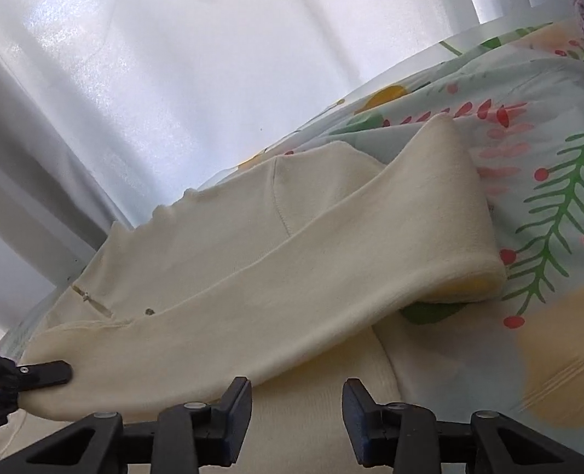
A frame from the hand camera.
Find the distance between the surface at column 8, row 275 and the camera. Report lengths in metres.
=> 0.481
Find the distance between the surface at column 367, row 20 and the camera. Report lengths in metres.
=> 0.406
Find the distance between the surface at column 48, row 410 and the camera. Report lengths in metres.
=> 0.231
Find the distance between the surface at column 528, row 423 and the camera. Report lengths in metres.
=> 0.126
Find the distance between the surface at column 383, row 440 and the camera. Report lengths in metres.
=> 0.085
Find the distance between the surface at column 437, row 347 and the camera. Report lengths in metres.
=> 0.174
